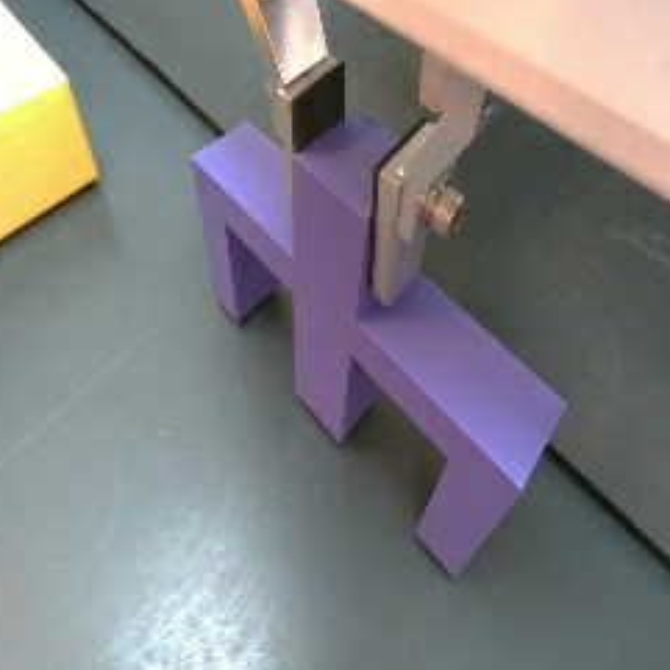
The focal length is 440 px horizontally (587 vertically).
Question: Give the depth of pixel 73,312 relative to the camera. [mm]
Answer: 226 mm

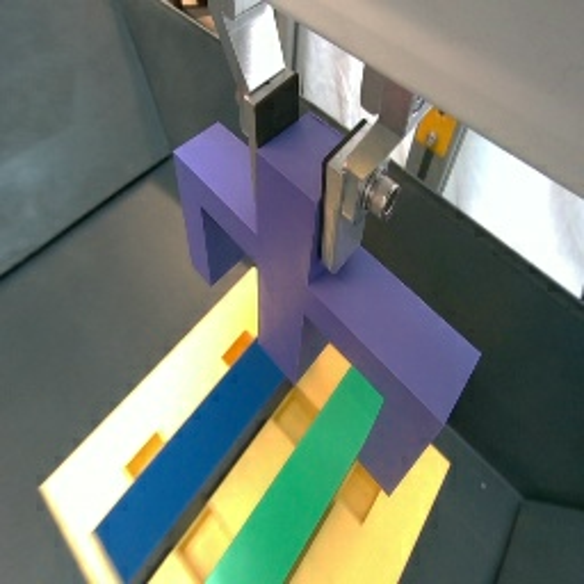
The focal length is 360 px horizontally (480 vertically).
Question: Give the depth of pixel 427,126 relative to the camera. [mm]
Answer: 335 mm

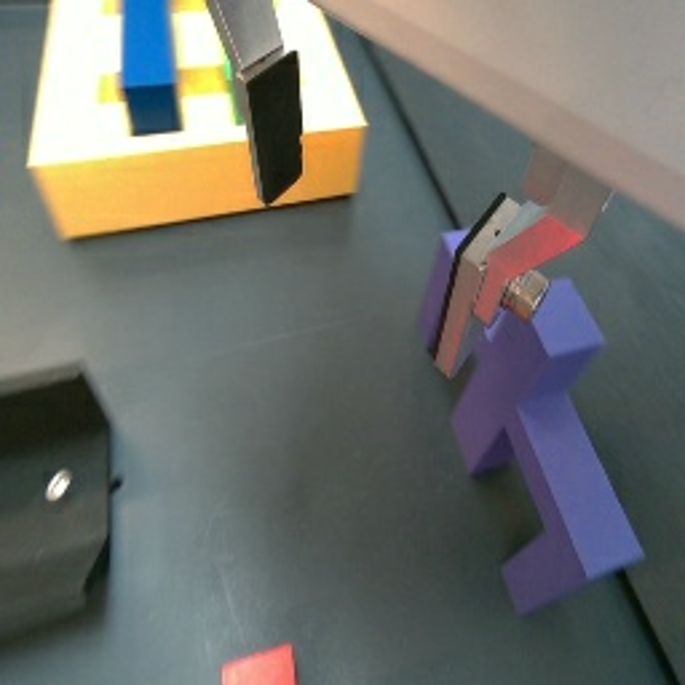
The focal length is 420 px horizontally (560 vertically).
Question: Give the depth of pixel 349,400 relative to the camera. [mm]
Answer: 277 mm

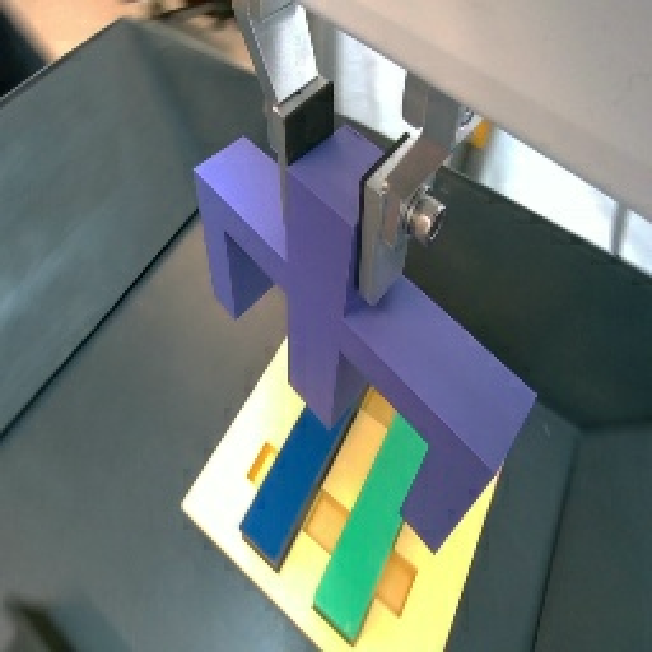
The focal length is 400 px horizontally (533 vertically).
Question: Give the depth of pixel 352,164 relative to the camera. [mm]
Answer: 134 mm

